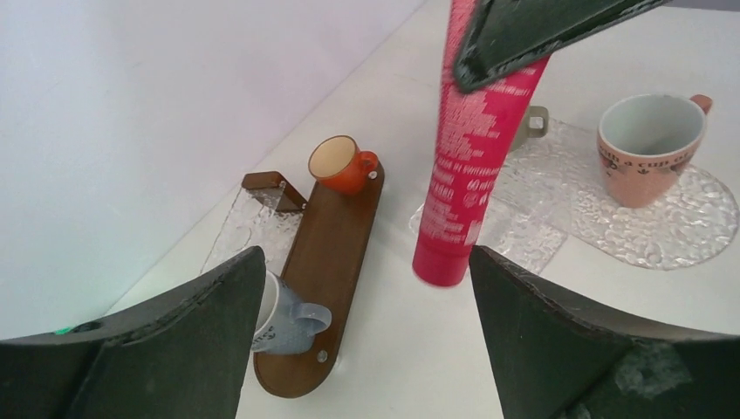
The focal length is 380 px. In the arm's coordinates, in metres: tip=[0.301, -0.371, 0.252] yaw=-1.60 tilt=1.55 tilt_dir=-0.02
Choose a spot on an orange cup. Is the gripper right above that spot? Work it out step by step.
Orange cup: pixel (337, 165)
Spot straight below the gripper: (477, 387)
Offset right in the picture ≈ -0.109 m
Offset up in the picture ≈ 0.238 m
Picture right, in the arm's axes = (cos(yaw), sin(yaw)) = (cos(-1.60), sin(-1.60)) = (-0.029, -1.000)
Picture up, in the arm's axes = (-sin(yaw), cos(yaw)) = (1.000, -0.029)
Move = offset right · picture right + offset up · picture up = -0.109 · (-0.029, -1.000) + 0.238 · (1.000, -0.029) = (0.241, 0.102) m
New position = tip + move = (0.301, -0.371) + (0.241, 0.102) = (0.542, -0.269) m
Distance to move = √(0.241² + 0.102²) = 0.262 m
Lined up (within 0.02 m)? 0.262 ≥ 0.02, so no
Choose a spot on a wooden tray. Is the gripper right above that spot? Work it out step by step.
Wooden tray: pixel (337, 253)
Spot straight below the gripper: (477, 387)
Offset right in the picture ≈ -0.132 m
Offset up in the picture ≈ 0.152 m
Picture right, in the arm's axes = (cos(yaw), sin(yaw)) = (cos(-1.60), sin(-1.60)) = (-0.029, -1.000)
Picture up, in the arm's axes = (-sin(yaw), cos(yaw)) = (1.000, -0.029)
Move = offset right · picture right + offset up · picture up = -0.132 · (-0.029, -1.000) + 0.152 · (1.000, -0.029) = (0.156, 0.128) m
New position = tip + move = (0.301, -0.371) + (0.156, 0.128) = (0.457, -0.243) m
Distance to move = √(0.156² + 0.128²) = 0.202 m
Lined up (within 0.02 m)? 0.202 ≥ 0.02, so no
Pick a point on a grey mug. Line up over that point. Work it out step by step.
Grey mug: pixel (284, 314)
Spot straight below the gripper: (477, 387)
Offset right in the picture ≈ -0.139 m
Offset up in the picture ≈ 0.050 m
Picture right, in the arm's axes = (cos(yaw), sin(yaw)) = (cos(-1.60), sin(-1.60)) = (-0.029, -1.000)
Picture up, in the arm's axes = (-sin(yaw), cos(yaw)) = (1.000, -0.029)
Move = offset right · picture right + offset up · picture up = -0.139 · (-0.029, -1.000) + 0.050 · (1.000, -0.029) = (0.054, 0.138) m
New position = tip + move = (0.301, -0.371) + (0.054, 0.138) = (0.355, -0.233) m
Distance to move = √(0.054² + 0.138²) = 0.148 m
Lined up already (within 0.02 m)? 0.148 ≥ 0.02, so no
